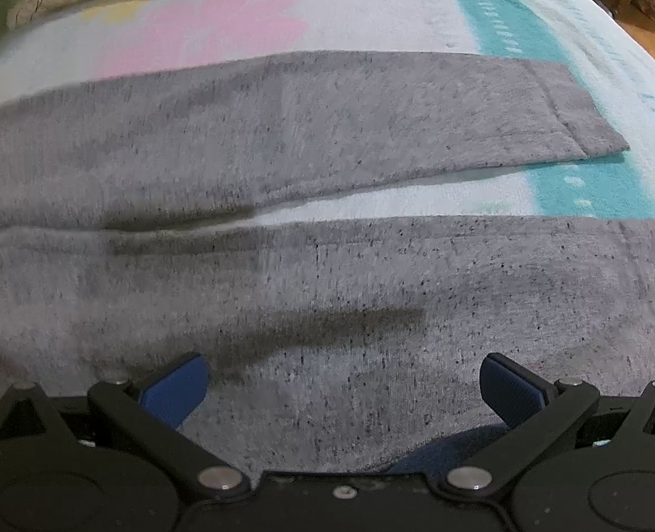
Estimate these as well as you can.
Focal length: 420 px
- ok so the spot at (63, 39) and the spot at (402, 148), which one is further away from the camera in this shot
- The spot at (63, 39).
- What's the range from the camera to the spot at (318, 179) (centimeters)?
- 26 centimeters.
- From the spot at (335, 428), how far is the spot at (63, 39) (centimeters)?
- 54 centimeters.
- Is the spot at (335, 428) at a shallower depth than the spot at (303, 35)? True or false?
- True.
